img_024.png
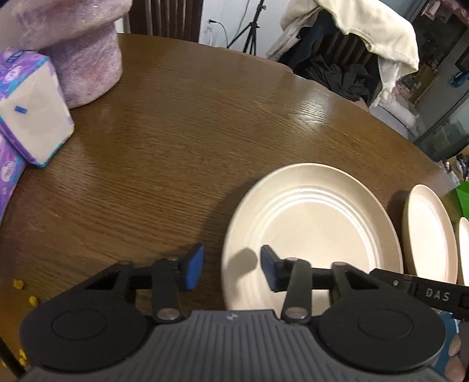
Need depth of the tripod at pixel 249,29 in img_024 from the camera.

108.8 cm

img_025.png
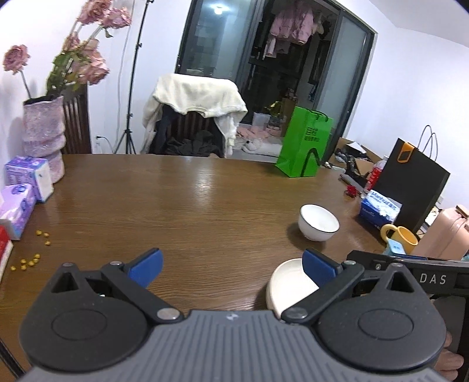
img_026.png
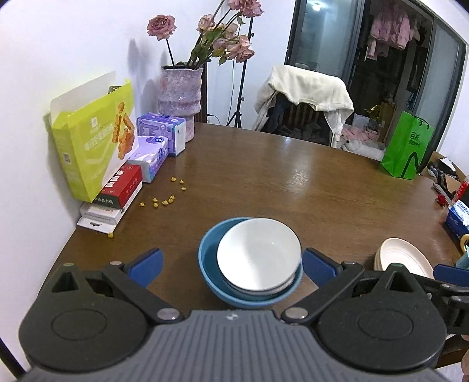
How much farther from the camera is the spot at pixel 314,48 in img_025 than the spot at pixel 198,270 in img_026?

297.6 cm

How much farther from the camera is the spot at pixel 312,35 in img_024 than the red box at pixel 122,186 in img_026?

33.5 cm

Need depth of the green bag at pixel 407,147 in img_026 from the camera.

67.3 cm

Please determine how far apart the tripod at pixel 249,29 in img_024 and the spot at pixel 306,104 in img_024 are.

120.7 cm

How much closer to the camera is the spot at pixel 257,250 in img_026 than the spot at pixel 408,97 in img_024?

209.5 cm

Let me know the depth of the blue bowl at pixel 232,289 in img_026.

27.1 cm

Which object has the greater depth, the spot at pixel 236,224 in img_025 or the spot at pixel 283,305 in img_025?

The spot at pixel 236,224 in img_025

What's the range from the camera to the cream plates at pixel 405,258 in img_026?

38.3 cm

